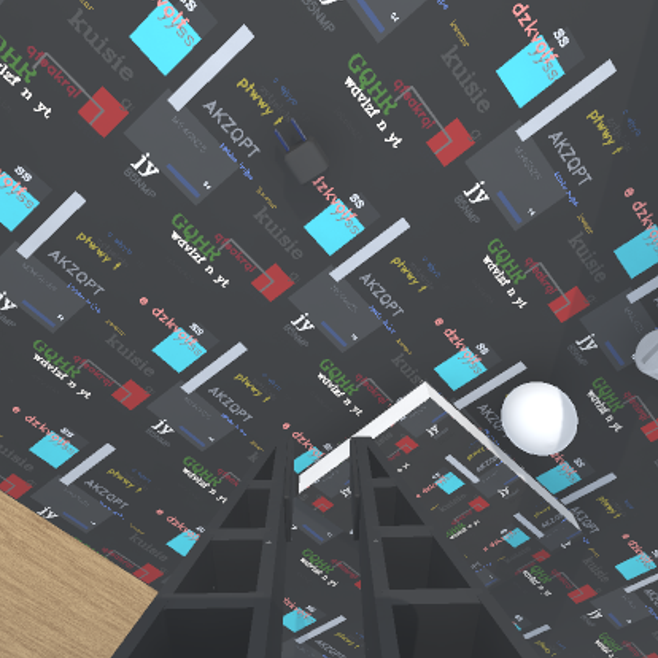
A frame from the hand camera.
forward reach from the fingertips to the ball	231mm
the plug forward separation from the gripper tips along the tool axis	254mm
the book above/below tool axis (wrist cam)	down by 276mm
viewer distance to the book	467mm
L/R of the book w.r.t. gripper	right
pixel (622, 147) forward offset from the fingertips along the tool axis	277mm
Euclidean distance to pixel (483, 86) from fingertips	301mm
